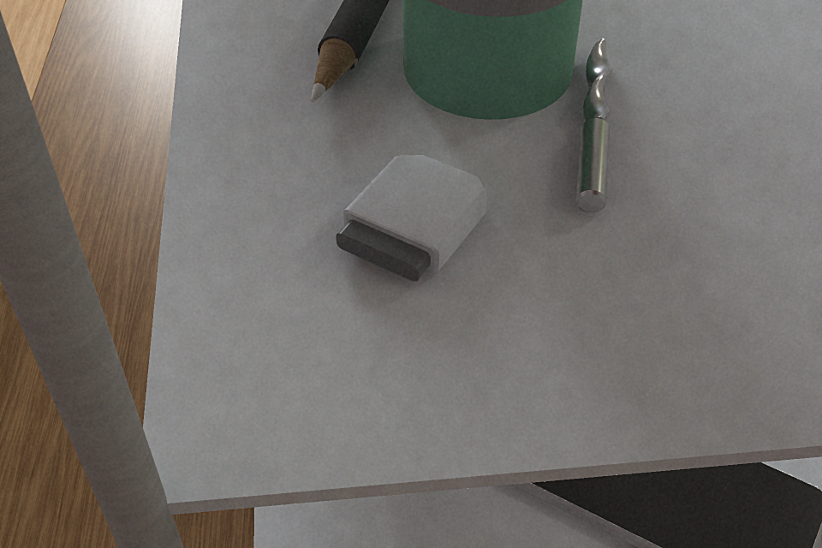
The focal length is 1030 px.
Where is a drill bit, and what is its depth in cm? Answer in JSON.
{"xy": [594, 134], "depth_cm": 32.5}
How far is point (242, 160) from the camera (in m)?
0.331
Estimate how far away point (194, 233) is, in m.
0.308
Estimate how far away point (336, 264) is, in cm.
30.0
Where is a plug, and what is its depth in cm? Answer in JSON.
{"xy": [413, 216], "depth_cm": 29.8}
